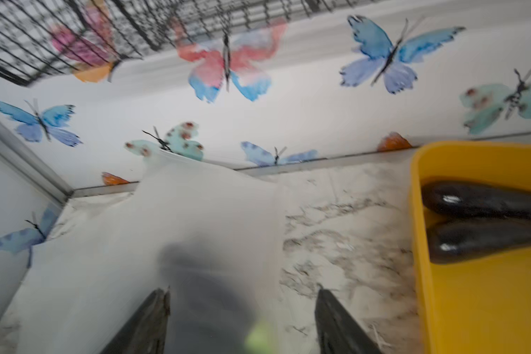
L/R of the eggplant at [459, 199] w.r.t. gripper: Right
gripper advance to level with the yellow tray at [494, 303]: 9.6 cm
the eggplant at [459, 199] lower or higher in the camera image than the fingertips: Higher
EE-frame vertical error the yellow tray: 14.4 cm down
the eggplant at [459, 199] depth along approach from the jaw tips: 17.2 cm
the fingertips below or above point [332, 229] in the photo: Below
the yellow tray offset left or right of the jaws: 27.0 cm to the right
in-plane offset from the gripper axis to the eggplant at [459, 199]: 26.7 cm to the right, then 7.4 cm down
